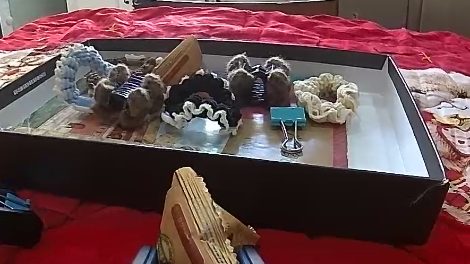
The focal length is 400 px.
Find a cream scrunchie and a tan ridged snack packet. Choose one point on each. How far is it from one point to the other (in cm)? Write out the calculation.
Cream scrunchie: at (311, 91), depth ≈ 30.9 cm
Tan ridged snack packet: at (199, 235), depth ≈ 13.3 cm
Difference in the image plane ≈ 12.2 cm
Depth difference = 30.9 − 13.3 = 17.6 cm
Distance = √(difference in the image plane² + depth difference²) = √(12.2² + 17.6²) = 21.4 cm
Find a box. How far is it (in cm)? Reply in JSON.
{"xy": [391, 190], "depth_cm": 17.1}
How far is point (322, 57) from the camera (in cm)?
35.9
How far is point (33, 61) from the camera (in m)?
0.51
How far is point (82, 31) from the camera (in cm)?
61.0
